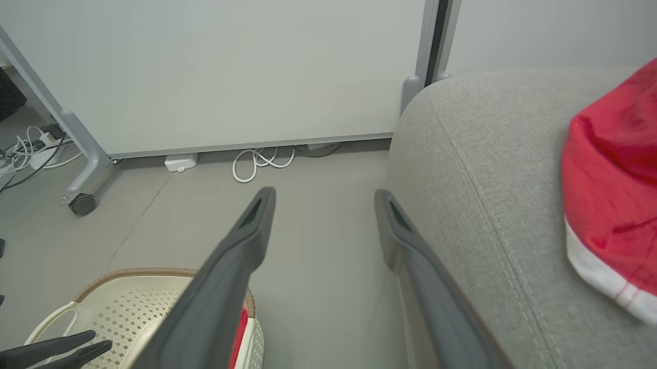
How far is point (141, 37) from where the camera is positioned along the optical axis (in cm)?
54.2

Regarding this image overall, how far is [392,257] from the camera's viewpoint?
0.275 ft

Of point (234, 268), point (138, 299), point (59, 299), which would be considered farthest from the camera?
point (59, 299)

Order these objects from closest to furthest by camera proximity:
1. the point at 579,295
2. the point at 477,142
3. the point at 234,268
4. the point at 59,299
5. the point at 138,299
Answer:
the point at 234,268 < the point at 579,295 < the point at 477,142 < the point at 138,299 < the point at 59,299

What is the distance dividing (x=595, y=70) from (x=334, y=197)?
1.716 feet

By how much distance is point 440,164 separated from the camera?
25.4cm

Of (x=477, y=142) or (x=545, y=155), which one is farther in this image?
(x=477, y=142)

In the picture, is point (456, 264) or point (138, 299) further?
point (138, 299)

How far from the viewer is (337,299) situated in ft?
1.560

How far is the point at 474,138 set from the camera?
24.3 centimetres

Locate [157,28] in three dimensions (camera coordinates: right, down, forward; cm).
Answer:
(-37.0, -33.7, 53.0)

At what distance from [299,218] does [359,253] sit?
0.172 m

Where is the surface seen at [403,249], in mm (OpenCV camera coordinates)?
(23, 20, 75)

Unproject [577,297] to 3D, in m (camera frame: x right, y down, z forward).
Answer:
(0.138, 0.063, 0.129)

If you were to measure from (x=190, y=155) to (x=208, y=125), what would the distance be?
0.165 meters

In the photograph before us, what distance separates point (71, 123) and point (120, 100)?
0.191 meters

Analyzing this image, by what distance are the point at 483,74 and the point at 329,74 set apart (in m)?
0.357

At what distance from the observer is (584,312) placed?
0.406ft

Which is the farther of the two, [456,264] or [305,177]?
[305,177]

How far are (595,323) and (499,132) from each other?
0.551 ft

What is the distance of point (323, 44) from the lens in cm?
55.7

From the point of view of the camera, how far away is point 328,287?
19.41 inches

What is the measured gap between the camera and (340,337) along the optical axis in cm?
42.7
